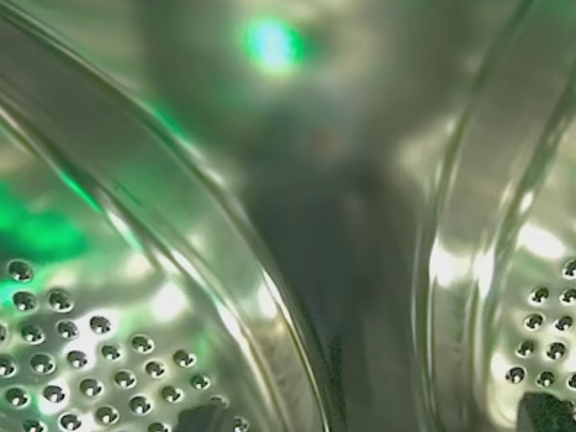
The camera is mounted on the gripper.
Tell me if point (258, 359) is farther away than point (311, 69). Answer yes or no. yes
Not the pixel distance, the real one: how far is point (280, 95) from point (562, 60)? 10.6 cm
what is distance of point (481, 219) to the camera 29.3 cm
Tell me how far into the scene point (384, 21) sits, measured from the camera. 25.8 cm
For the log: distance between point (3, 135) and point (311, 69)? 12.0 cm
